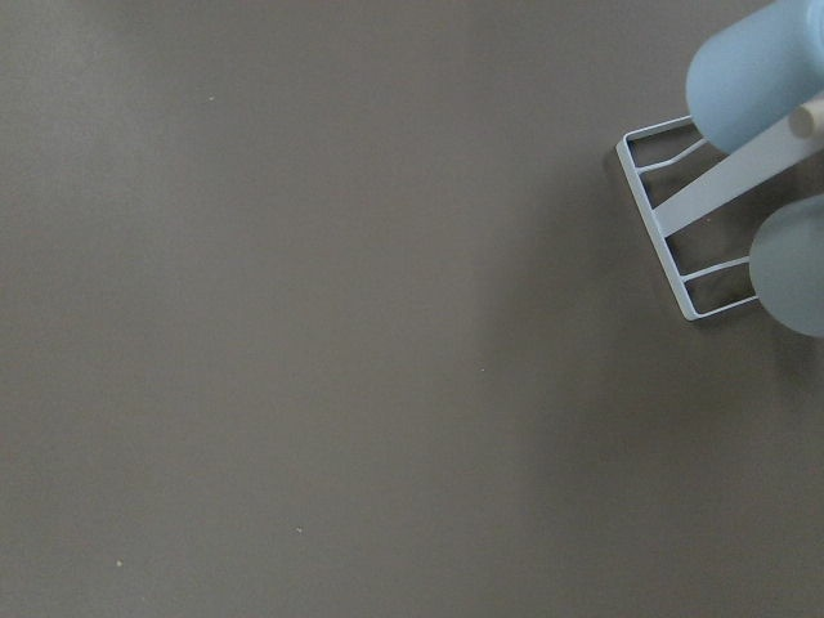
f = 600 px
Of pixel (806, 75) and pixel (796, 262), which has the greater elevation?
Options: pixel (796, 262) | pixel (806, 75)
pixel (806, 75)
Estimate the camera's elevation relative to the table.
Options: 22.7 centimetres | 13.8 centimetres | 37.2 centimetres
37.2 centimetres
